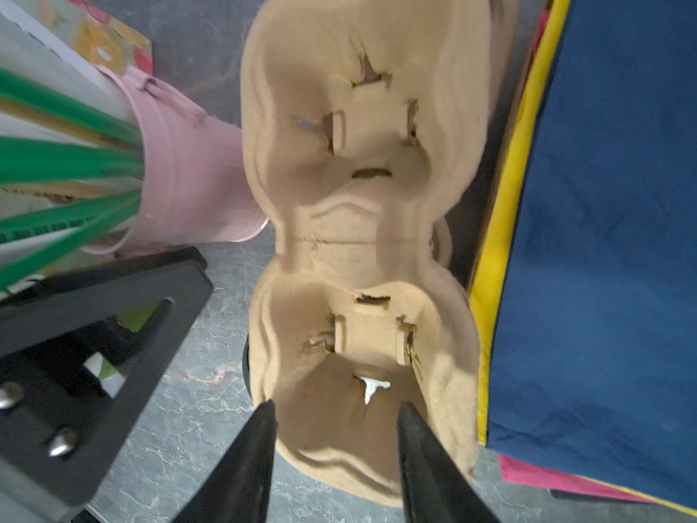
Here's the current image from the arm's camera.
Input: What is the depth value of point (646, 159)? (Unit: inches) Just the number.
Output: 4.8
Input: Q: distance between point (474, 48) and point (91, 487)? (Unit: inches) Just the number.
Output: 7.5
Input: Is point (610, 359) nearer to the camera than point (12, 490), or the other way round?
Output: point (12, 490)
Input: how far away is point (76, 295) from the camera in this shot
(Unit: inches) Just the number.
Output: 3.6
